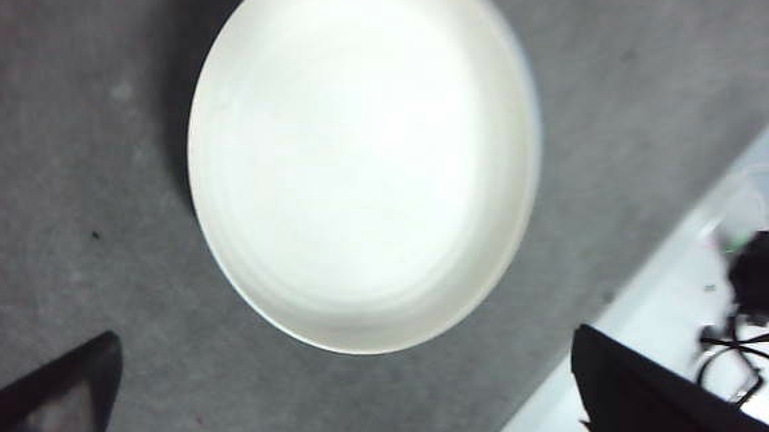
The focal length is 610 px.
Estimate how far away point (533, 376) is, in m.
0.405
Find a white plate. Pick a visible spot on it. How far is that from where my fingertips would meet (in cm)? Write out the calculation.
Where the fingertips would meet: pixel (354, 345), depth ≈ 12.3 cm
White plate: pixel (364, 134), depth ≈ 33.6 cm
Ahead = object depth - fingertip depth = 33.6 - 12.3 = 21.3 cm
Right of the fingertips ≈ 0.7 cm
Down from the fingertips ≈ -6.5 cm
Distance = sqrt(ahead^2 + right^2 + down^2) = sqrt(21.3^2 + 0.7^2 + (-6.5)^2) = 22.3 cm
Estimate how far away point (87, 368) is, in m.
0.108
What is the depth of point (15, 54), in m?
0.278
